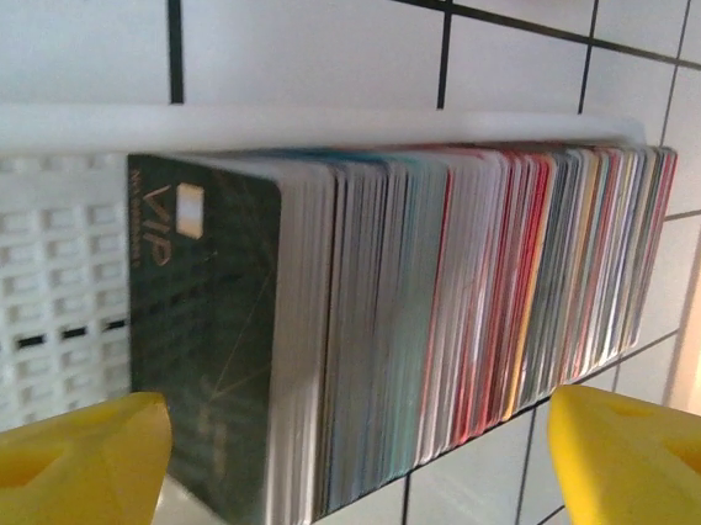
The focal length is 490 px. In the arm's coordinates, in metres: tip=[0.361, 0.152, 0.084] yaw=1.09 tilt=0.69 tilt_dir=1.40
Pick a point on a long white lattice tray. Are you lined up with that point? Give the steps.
Long white lattice tray: pixel (24, 265)
Spot straight below the gripper: (313, 382)
Error right in the picture ≈ -0.044 m
Error up in the picture ≈ 0.022 m
Picture right, in the arm's axes = (cos(yaw), sin(yaw)) = (cos(1.09), sin(1.09)) = (0.462, 0.887)
Picture up, in the arm's axes = (-sin(yaw), cos(yaw)) = (-0.887, 0.462)
Move = error right × picture right + error up × picture up = -0.044 × (0.462, 0.887) + 0.022 × (-0.887, 0.462) = (-0.040, -0.029) m
Goal = tip + move = (0.361, 0.152) + (-0.040, -0.029) = (0.321, 0.123) m
Length of the move = √((-0.040)² + (-0.029)²) = 0.049 m
Lined up (within 0.02 m)? 0.049 ≥ 0.02, so no
